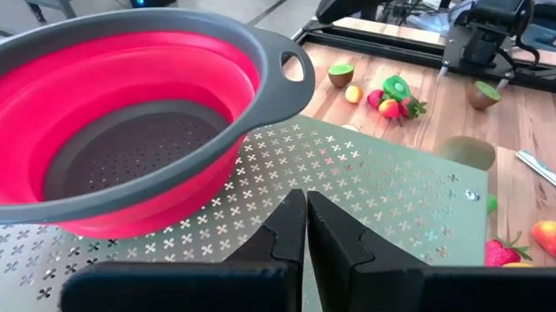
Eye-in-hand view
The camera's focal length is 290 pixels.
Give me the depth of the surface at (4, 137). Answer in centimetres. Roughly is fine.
About 19 centimetres.
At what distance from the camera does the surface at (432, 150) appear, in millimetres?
About 442 millimetres.
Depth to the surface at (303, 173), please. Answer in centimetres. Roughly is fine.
About 22 centimetres.
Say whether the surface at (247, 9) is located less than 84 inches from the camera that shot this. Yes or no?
No.
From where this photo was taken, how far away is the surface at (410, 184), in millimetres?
About 208 millimetres.
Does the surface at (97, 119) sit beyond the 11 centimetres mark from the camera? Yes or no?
Yes.
